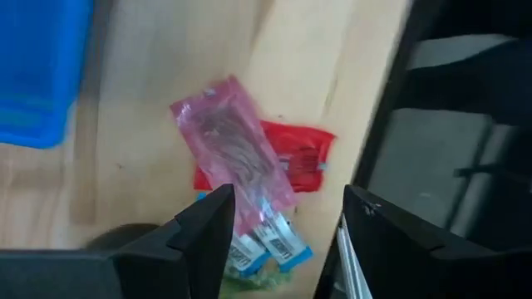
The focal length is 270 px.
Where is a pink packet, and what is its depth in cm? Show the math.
Position in the image: (217, 120)
Edges: (204, 92), (266, 216)
Apparent span = √((266 - 204)² + (216 - 92)²) = 139 px
Physical span ≈ 11.2 cm
Distance from the camera = focal length × physical span / apparent span = 270 × 11.2 / 139 = 21.8 cm
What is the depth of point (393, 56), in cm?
23.0
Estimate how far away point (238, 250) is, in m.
0.23
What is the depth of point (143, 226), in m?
0.20
